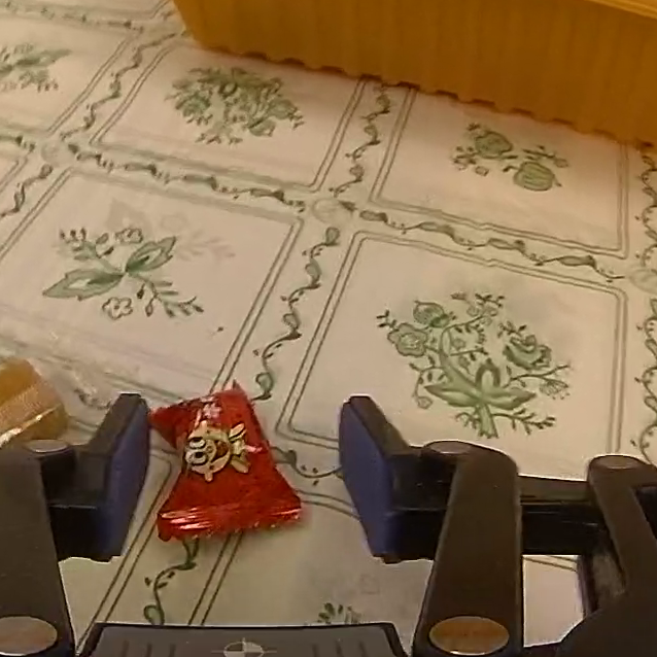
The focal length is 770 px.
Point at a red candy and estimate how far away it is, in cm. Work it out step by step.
Location: (230, 486)
Opposite edges: (208, 396), (231, 531)
Apparent size = √((231 − 208)² + (531 − 396)²) = 137 px
Real size ≈ 3.0 cm
Distance from the camera = focal length × real size / apparent size = 770 × 3.0 / 137 = 16.9 cm
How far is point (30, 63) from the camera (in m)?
0.32
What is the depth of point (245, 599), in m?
0.15
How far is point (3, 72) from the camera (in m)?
0.31
